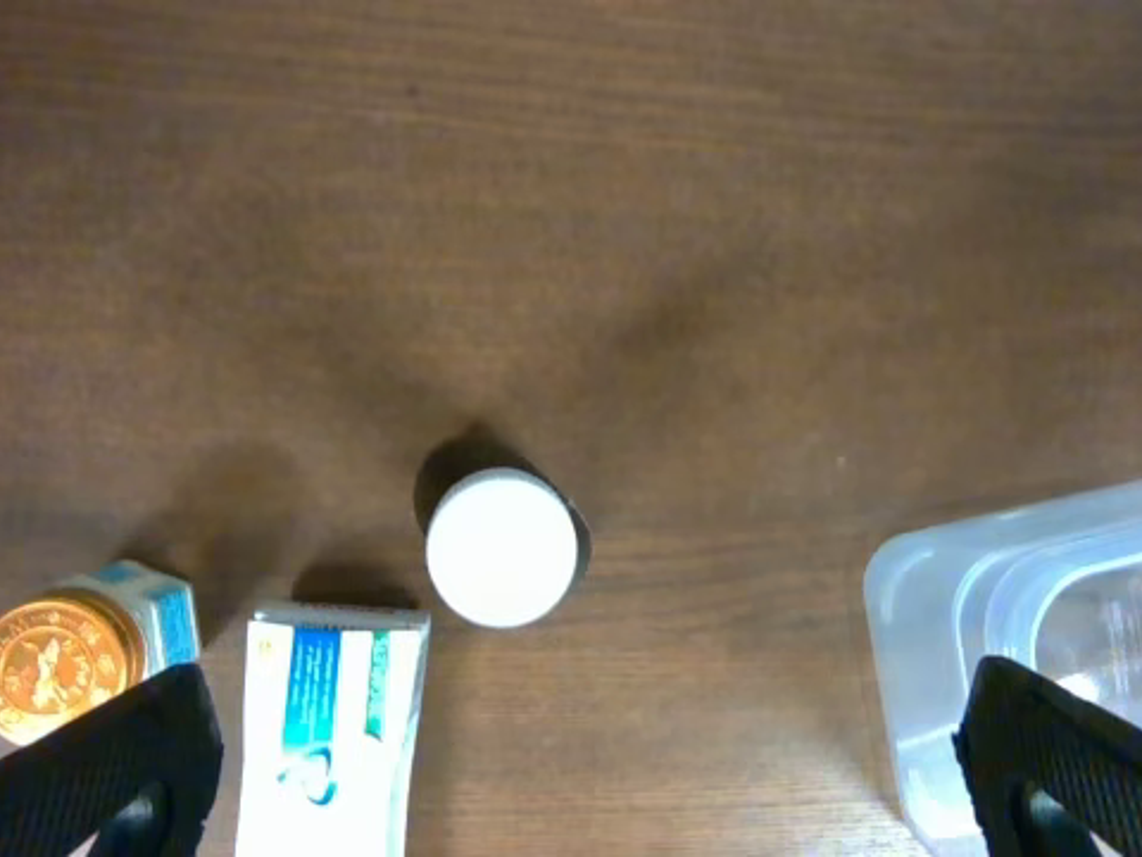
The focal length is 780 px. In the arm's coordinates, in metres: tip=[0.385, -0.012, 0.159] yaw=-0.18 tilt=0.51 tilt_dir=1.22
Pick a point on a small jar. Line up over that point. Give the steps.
Small jar: pixel (79, 643)
Where the gripper would land: (562, 609)
Offset right in the image ≈ -0.123 m
Offset up in the image ≈ -0.018 m
Image right, in the arm's axes = (cos(yaw), sin(yaw)) = (cos(-0.18), sin(-0.18)) = (0.984, -0.179)
Image up, in the arm's axes = (-sin(yaw), cos(yaw)) = (0.179, 0.984)
Move = offset right × image right + offset up × image up = -0.123 × (0.984, -0.179) + (-0.018) × (0.179, 0.984) = (-0.124, 0.004) m
Target = tip + move = (0.385, -0.012) + (-0.124, 0.004) = (0.261, -0.008) m
Distance to move = √((-0.124)² + 0.004²) = 0.124 m
Lined up to begin with (within 0.02 m)? 0.124 ≥ 0.02, so no
